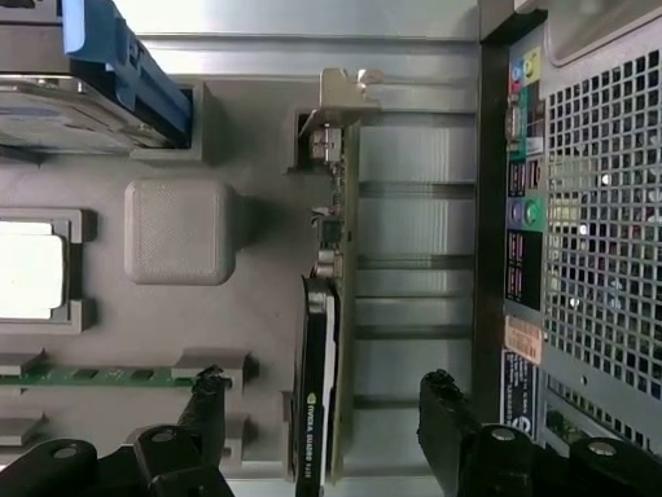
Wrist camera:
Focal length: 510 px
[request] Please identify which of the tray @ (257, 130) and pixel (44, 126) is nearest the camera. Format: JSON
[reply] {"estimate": "pixel (44, 126)"}
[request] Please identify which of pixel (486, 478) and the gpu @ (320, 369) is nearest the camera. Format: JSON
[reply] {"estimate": "pixel (486, 478)"}
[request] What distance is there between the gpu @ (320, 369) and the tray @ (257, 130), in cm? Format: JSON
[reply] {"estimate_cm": 13.4}
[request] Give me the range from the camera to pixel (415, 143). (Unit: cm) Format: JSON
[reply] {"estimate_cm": 28.4}
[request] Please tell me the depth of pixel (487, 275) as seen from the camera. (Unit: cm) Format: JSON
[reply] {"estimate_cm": 27.5}
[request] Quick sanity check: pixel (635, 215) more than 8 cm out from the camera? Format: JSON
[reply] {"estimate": true}
